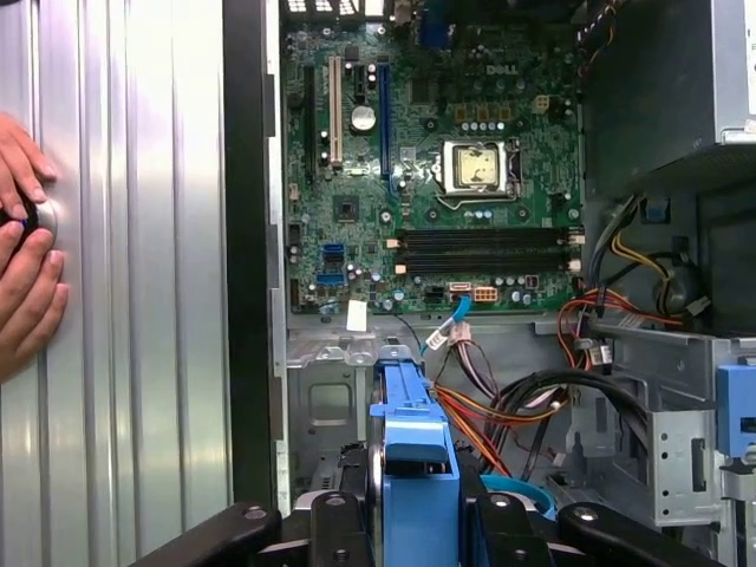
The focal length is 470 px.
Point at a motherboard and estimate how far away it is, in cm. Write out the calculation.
Position in the image: (431, 152)
Endpoints: (431, 31), (434, 311)
Apparent size = √((434 − 431)² + (311 − 31)²) = 280 px
Actual size ≈ 23.1 cm
Depth = focal length × actual size ÷ apparent size = 470 × 23.1 ÷ 280 = 38.8 cm
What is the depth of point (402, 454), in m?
0.127
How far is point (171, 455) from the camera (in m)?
0.399
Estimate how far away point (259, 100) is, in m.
0.230
